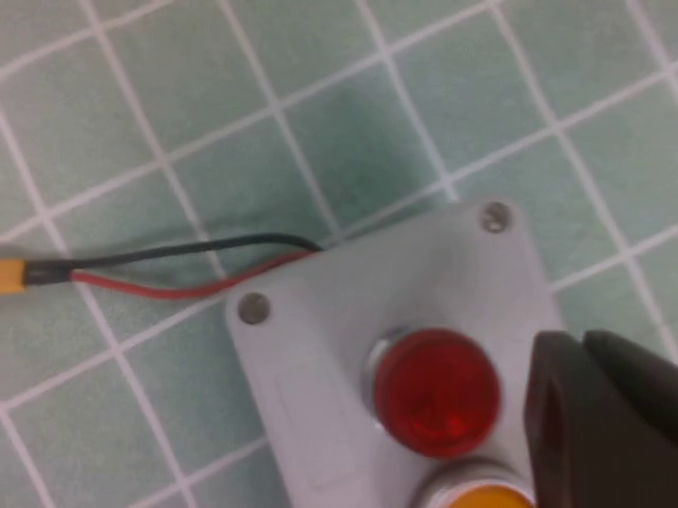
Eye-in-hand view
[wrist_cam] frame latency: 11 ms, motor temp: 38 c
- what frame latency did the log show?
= the frame latency was 11 ms.
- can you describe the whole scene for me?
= a light grey box with a round red button and a yellow-orange one sits on a green tiled surface with pale grout lines. a black wire and a red wire run from the box to a yellow connector on the left. something dark and blurry pokes in at the lower right.
- Who's farther from the camera here, point (373,122) or the button @ (434,389)?
= point (373,122)
- is point (479,407) behind point (629,213) depth-wise
= no
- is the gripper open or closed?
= can't tell from this view
- Give me the depth of the box @ (306,348). (in centimeters) Roughly is fine. Just the number.
= 14
- What is the direct line distance between the button @ (434,389) and the box @ (306,348), in centimeters? Roughly is fine. Just the number.
= 3
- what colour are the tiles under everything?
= pale green
